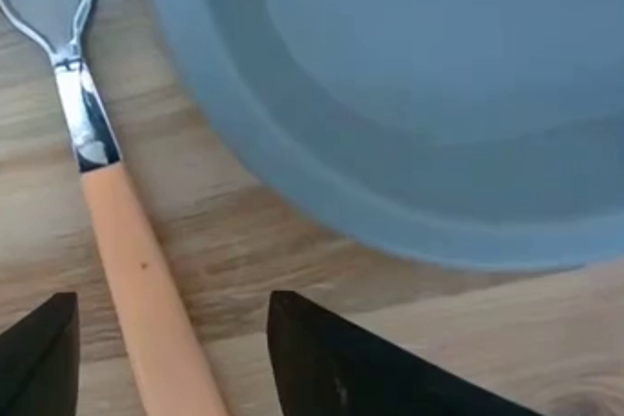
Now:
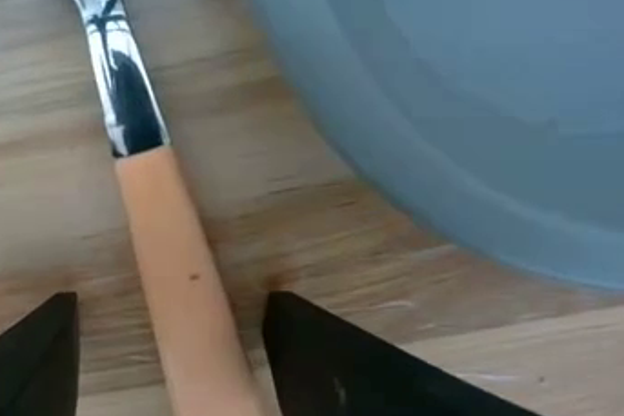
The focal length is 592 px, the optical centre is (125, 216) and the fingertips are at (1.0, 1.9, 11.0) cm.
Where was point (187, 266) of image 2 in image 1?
[138, 258]
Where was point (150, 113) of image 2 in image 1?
[106, 136]
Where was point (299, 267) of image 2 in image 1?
[237, 257]
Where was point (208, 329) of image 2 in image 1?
[160, 311]
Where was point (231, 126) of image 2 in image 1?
[175, 144]
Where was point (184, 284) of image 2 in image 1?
[138, 273]
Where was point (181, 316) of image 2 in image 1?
[136, 298]
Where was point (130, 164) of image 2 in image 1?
[91, 177]
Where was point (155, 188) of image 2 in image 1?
[112, 196]
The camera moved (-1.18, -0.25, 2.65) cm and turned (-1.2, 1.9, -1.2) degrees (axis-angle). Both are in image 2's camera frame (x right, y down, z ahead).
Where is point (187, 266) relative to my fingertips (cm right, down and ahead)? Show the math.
In image 1: (138, 258)
Lens distortion: small
Without the rotation = (138, 258) rotated by (1.2, -1.9, 1.2) degrees = (118, 246)
Shift in x = 118 - 187 = -69 px
Pixels from centre = 118 - 125 = -7 px
Depth = (focal length * move right - pixels from centre * move ahead) / shift = (592 * (-1.18) - (-7) * 2.65) / (-69) = (-698.56 - (-18.55)) / (-69) = -680.01 / (-69) = 9.9 cm
Right of the camera = (x - centre x) * depth / focal length = (187 - 125) * 9.9 / 592 = 1.0 cm
Down from the camera = (y - centre y) * depth / focal length = (266 - 216) * 9.9 / 592 = 0.8 cm
From the fingertips = (right, down, depth) - fingertips = (1.0, 0.8, 9.9) - (1.0, 1.9, 11.0) = (0.0, -1.1, -1.1) cm
Would closing now pinch that exact spot? maybe
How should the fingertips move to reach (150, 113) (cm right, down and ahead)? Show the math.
In image 1: (106, 136)
Lens distortion: small
Without the rotation = (106, 136) rotated by (1.2, -1.9, 1.2) degrees = (88, 123)
Shift in x = 88 - 150 = -62 px
Pixels from centre = 88 - 125 = -37 px
Depth = (focal length * move right - pixels from centre * move ahead) / shift = (592 * (-1.18) - (-37) * 2.65) / (-62) = (-698.56 - (-98.05)) / (-62) = -600.51 / (-62) = 9.7 cm
Right of the camera = (x - centre x) * depth / focal length = (150 - 125) * 9.7 / 592 = 0.4 cm
Down from the camera = (y - centre y) * depth / focal length = (113 - 216) * 9.7 / 592 = -1.7 cm
From the fingertips = (right, down, depth) - fingertips = (0.4, -1.7, 9.7) - (1.0, 1.9, 11.0) = (-0.6, -3.6, -1.3) cm
Would closing now pinch that exact spot? no
